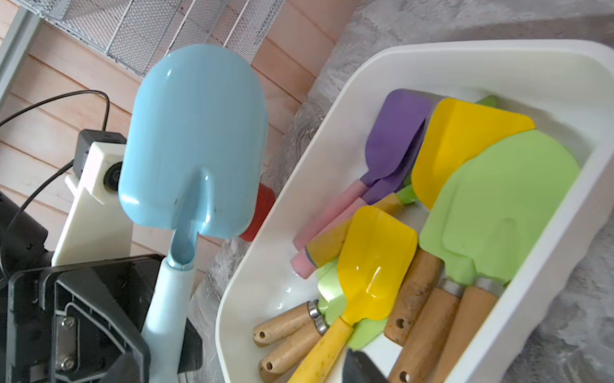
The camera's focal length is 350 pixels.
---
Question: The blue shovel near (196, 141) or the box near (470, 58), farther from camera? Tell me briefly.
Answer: The farther one is the box.

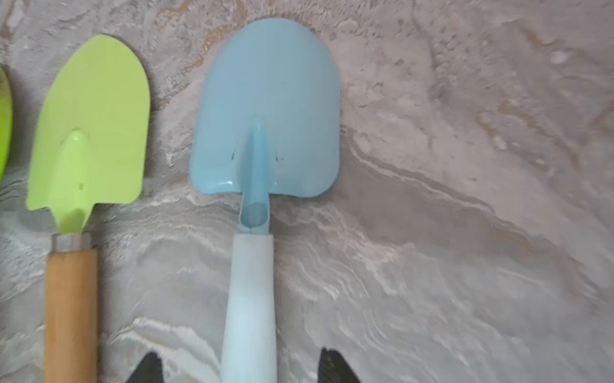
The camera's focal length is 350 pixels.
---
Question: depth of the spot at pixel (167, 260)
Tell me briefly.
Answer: Approximately 0.164 meters.

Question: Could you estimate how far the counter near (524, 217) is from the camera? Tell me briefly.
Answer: 0.157 meters from the camera.

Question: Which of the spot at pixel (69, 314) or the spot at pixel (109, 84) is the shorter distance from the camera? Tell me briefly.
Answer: It's the spot at pixel (69, 314).

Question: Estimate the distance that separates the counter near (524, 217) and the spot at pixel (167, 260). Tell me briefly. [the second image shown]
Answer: About 0.154 meters apart.

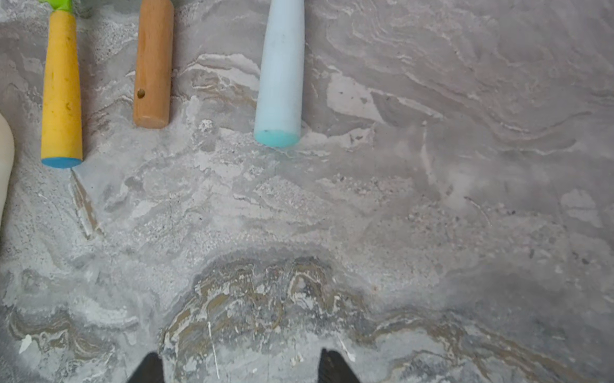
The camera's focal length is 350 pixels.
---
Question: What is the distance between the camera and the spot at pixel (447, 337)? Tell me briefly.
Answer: It's about 0.176 meters away.

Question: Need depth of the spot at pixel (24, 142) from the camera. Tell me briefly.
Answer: The spot at pixel (24, 142) sits about 0.233 meters away.

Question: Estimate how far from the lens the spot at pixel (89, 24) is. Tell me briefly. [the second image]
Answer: Close to 0.180 meters.

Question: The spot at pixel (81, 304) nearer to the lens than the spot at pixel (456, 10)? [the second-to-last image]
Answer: Yep.

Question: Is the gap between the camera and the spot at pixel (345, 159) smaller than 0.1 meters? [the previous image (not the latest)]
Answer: Nope.

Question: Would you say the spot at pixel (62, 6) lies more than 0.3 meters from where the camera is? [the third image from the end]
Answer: Yep.

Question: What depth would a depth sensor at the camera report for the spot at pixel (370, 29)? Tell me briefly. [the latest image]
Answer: About 0.205 meters.

